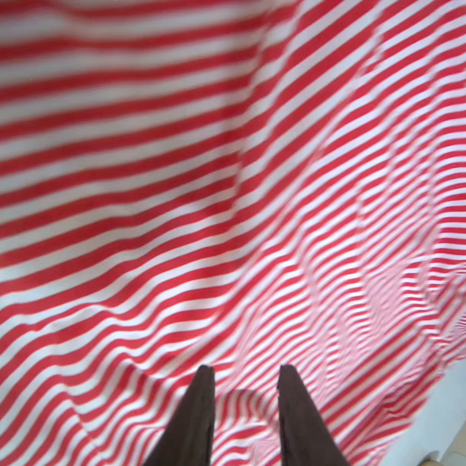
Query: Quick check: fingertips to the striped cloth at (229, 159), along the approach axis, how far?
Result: 6.7 cm
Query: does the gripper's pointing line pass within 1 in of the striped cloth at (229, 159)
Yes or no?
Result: no
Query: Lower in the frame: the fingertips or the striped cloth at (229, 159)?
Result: the fingertips
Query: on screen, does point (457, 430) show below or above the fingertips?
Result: below
